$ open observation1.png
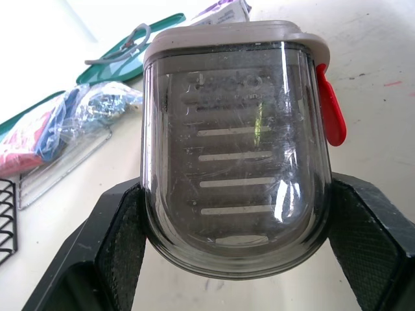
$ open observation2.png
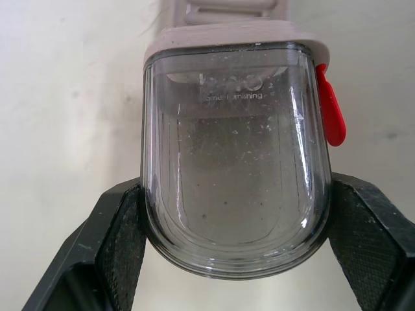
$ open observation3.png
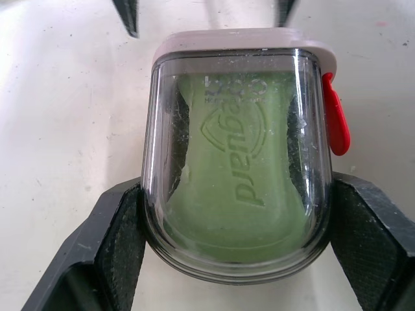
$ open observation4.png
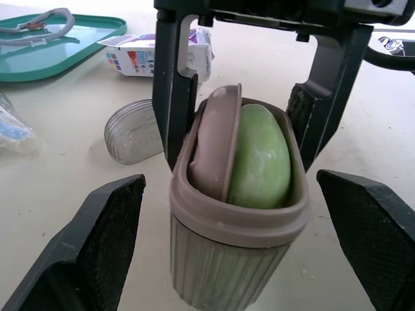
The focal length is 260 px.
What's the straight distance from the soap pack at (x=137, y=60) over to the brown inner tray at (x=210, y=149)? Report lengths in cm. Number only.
23.1
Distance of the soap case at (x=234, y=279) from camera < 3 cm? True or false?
false
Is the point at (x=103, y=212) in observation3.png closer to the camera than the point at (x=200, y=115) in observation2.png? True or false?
true
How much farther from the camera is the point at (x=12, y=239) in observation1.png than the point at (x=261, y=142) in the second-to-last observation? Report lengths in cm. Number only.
24.5
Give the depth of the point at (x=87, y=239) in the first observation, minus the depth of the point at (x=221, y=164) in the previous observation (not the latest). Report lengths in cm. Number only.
-2.2
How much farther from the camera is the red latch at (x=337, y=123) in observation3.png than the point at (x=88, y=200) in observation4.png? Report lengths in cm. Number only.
2.5
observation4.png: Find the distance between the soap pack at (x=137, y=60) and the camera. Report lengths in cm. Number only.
26.9
